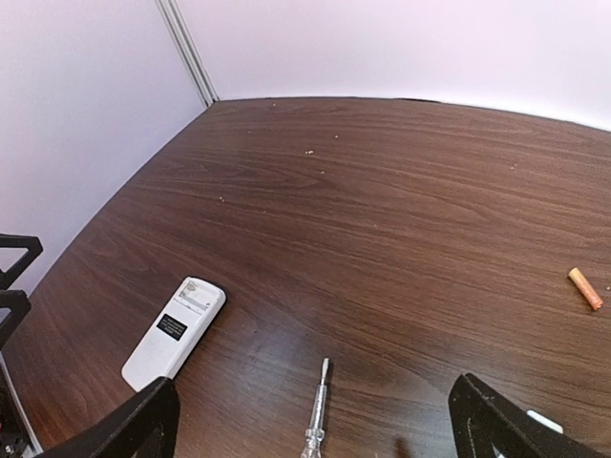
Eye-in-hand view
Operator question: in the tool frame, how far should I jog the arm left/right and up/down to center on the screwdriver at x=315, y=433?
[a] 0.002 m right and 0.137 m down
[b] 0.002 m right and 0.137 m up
a
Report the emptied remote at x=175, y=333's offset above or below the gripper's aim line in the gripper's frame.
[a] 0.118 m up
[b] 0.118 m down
b
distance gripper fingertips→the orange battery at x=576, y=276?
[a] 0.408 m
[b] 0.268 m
b
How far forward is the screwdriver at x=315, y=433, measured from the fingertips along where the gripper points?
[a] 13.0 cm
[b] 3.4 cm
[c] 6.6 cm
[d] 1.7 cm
c
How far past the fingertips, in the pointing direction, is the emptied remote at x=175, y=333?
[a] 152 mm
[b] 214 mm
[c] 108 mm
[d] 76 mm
a
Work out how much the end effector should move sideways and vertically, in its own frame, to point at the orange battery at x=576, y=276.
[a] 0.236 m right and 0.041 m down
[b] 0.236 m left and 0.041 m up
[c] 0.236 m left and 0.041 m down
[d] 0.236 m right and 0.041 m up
a
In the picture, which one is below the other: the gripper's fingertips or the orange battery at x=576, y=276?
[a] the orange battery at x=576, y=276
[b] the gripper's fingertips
b
